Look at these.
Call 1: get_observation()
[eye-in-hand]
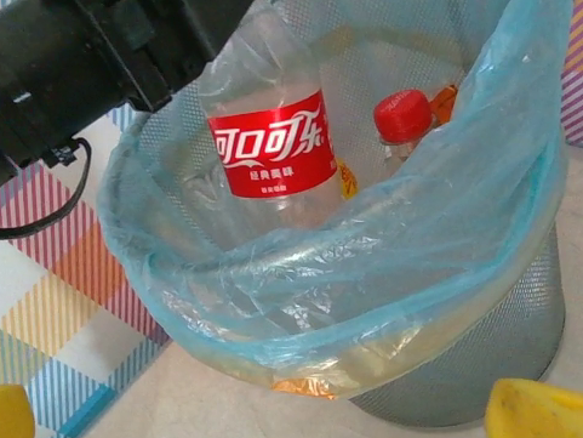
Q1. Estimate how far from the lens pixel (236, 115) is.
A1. 23.7 cm

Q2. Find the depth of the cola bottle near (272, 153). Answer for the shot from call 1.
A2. 24.2 cm

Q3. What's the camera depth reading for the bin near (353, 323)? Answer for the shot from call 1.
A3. 21.4 cm

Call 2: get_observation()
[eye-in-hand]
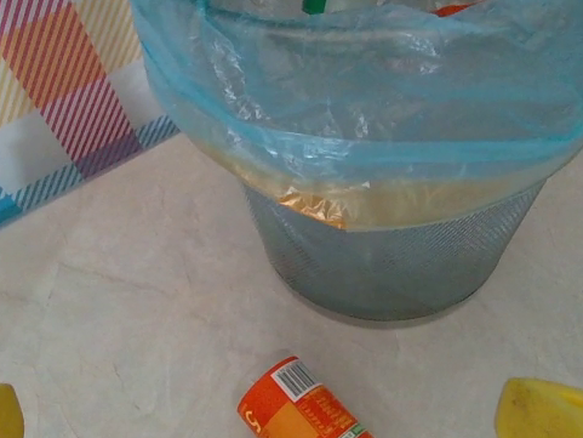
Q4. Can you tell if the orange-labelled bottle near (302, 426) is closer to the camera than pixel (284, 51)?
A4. Nope

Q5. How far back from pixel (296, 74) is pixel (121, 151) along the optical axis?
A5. 43.2 cm

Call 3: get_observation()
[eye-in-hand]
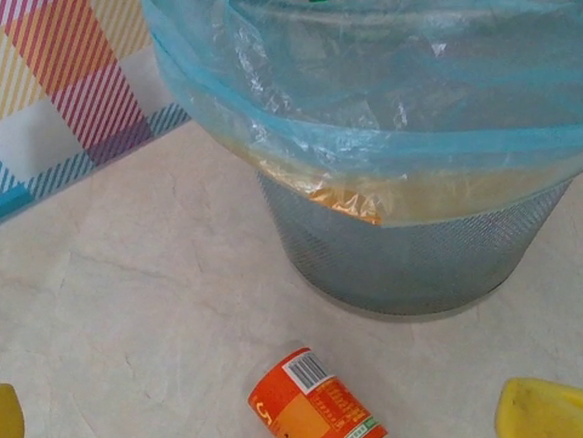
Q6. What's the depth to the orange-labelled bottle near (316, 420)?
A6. 29.4 cm

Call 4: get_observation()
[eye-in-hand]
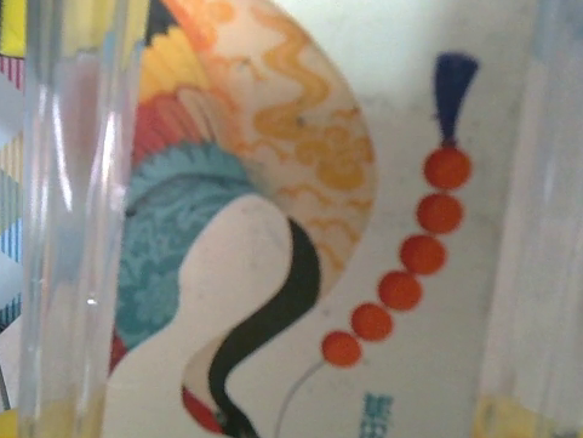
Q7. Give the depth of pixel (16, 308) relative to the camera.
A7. 67.9 cm

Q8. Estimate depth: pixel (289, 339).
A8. 5.0 cm

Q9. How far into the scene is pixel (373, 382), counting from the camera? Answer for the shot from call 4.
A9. 5.0 cm

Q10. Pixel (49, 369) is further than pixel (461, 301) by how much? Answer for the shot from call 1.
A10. 37.0 cm

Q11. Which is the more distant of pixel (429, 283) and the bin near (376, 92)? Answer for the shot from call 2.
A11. Pixel (429, 283)

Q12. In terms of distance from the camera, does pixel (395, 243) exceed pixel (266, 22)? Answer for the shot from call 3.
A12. Yep

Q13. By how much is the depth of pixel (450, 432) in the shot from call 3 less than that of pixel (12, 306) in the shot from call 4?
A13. 33.5 cm

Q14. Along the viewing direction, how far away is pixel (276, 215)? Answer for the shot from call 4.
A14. 4.9 cm

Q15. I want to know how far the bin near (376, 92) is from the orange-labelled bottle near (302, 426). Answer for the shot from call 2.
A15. 21.6 cm

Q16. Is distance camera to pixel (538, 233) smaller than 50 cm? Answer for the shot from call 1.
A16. Yep

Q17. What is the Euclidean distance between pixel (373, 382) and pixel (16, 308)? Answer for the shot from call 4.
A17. 76.6 cm

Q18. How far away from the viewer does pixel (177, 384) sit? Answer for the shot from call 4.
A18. 5.0 cm

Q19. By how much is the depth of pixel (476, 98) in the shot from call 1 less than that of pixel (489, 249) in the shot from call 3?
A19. 12.3 cm

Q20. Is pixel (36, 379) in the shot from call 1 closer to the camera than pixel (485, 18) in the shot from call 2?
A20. Nope

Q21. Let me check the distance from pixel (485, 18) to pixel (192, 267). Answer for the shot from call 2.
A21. 34.8 cm

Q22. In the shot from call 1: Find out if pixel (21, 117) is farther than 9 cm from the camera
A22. Yep

